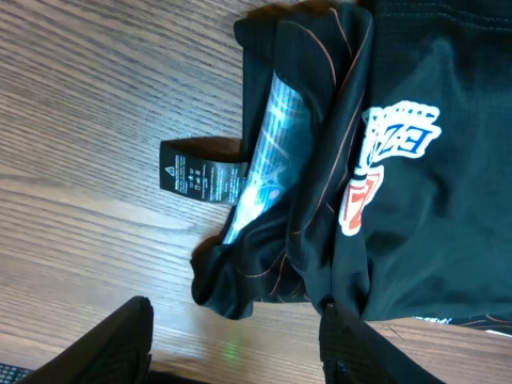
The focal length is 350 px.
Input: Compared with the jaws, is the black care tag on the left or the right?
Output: Left.
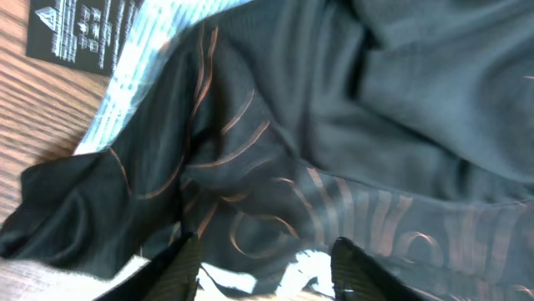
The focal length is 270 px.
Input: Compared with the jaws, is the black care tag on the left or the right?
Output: Left.
